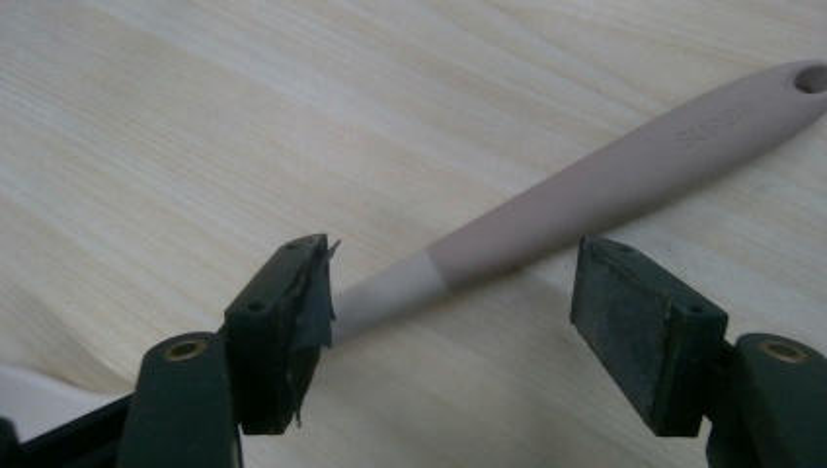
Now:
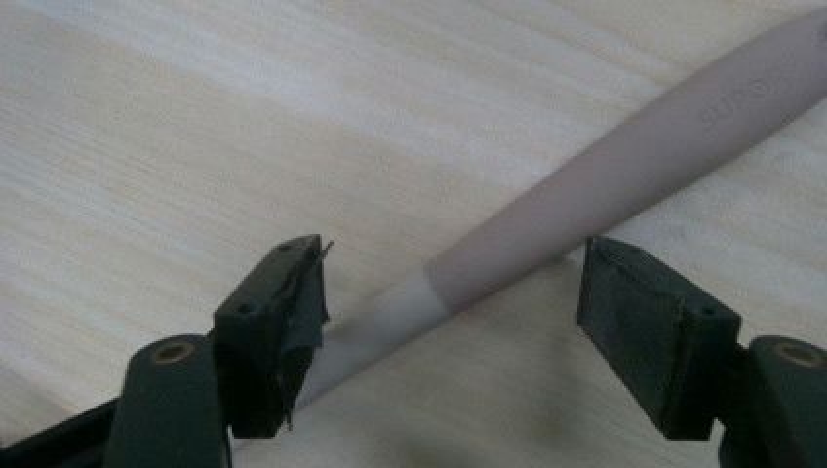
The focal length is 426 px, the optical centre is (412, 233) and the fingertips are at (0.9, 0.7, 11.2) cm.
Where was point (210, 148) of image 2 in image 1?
[259, 143]
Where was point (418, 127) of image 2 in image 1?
[437, 139]
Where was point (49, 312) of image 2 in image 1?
[97, 267]
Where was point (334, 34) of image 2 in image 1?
[376, 60]
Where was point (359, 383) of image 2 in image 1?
[357, 357]
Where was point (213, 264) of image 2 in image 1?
[244, 237]
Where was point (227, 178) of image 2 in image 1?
[269, 167]
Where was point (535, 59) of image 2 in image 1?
[544, 92]
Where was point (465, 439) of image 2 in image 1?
[451, 423]
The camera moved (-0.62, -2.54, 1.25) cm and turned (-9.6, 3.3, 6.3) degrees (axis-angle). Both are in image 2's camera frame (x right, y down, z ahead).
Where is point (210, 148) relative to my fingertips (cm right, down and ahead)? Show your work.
In image 1: (259, 143)
Lens distortion: small
Corrected for the turn = (259, 143) rotated by (9.6, -3.3, -6.3) degrees = (209, 82)
Disparity in y = 82 - 148 = -66 px
Pixels from centre = 82 - 233 = -151 px
Depth = (focal length * move down - pixels from centre * move ahead) / disparity = (426 * (-2.54) - (-151) * 1.25) / (-66) = (-1082.04 - (-188.75)) / (-66) = -893.29 / (-66) = 13.5 cm
Right of the camera = (x - centre x) * depth / focal length = (210 - 412) * 13.5 / 426 = -6.4 cm
Down from the camera = (y - centre y) * depth / focal length = (148 - 233) * 13.5 / 426 = -2.7 cm
Offset = (right, down, depth) - fingertips = (-6.4, -2.7, 13.5) - (0.9, 0.7, 11.2) = (-7.3, -3.4, 2.3) cm
Between the fingers? no
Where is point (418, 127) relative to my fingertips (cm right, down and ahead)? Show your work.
In image 1: (437, 139)
Lens distortion: small
Corrected for the turn = (437, 139) rotated by (9.6, -3.3, -6.3) degrees = (398, 60)
Disparity in y = 60 - 127 = -67 px
Pixels from centre = 60 - 233 = -173 px
Depth = (focal length * move down - pixels from centre * move ahead) / disparity = (426 * (-2.54) - (-173) * 1.25) / (-67) = (-1082.04 - (-216.25)) / (-67) = -865.79 / (-67) = 12.9 cm
Right of the camera = (x - centre x) * depth / focal length = (418 - 412) * 12.9 / 426 = 0.2 cm
Down from the camera = (y - centre y) * depth / focal length = (127 - 233) * 12.9 / 426 = -3.2 cm
Offset = (right, down, depth) - fingertips = (0.2, -3.2, 12.9) - (0.9, 0.7, 11.2) = (-0.7, -3.9, 1.7) cm
Between the fingers? no
